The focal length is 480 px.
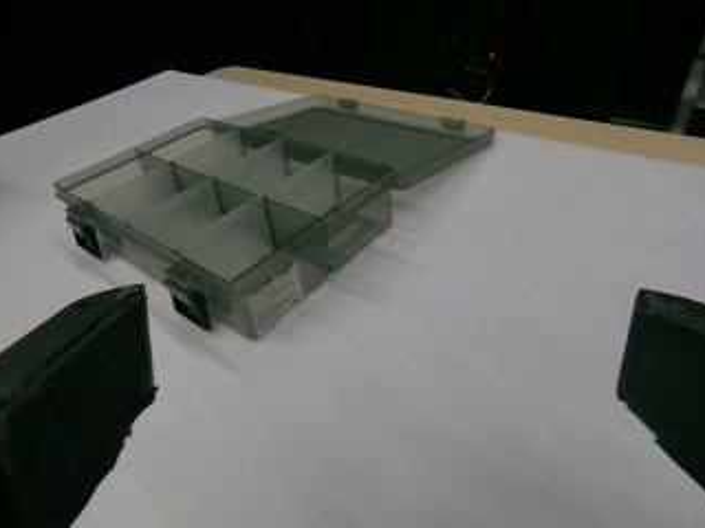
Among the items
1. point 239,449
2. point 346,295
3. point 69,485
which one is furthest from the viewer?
point 346,295

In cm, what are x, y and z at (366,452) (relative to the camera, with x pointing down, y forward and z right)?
(7.5, 19.1, 0.6)

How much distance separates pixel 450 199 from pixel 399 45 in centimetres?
119.5

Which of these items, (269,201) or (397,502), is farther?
(269,201)

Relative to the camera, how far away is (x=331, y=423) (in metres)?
0.20

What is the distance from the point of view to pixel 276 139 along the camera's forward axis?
0.35 meters

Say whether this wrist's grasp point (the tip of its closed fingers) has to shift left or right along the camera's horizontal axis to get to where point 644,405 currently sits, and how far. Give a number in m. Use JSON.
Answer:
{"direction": "right", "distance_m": 0.043}

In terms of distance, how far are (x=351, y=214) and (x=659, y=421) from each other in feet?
0.67

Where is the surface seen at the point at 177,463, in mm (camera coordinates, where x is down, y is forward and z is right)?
(83, 196, -73)

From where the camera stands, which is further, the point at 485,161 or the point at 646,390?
the point at 485,161

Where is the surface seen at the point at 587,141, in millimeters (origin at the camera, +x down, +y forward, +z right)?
(-103, 407, 197)

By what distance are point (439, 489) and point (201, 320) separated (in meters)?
0.14

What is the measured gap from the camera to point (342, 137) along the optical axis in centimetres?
42.3

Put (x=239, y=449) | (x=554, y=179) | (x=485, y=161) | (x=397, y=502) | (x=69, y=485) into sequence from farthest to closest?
(x=485, y=161) > (x=554, y=179) > (x=239, y=449) > (x=397, y=502) > (x=69, y=485)

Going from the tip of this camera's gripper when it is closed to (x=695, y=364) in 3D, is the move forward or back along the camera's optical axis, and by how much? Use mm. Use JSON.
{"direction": "back", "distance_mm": 43}

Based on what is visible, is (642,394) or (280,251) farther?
(280,251)

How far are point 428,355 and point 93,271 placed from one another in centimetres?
22.6

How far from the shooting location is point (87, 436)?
6.6 cm

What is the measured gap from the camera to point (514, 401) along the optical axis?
0.20 m

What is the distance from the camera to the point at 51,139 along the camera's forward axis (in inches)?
20.09

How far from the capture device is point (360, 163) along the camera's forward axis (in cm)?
30.7

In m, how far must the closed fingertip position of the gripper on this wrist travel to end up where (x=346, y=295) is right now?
0.15

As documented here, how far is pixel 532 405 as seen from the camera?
0.655ft

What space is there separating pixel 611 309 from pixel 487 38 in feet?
4.94

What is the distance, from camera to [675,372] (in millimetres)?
73

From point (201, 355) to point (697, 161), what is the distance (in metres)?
0.37

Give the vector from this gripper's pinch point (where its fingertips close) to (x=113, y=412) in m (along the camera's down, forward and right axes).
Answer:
(0.016, -0.040, -0.042)
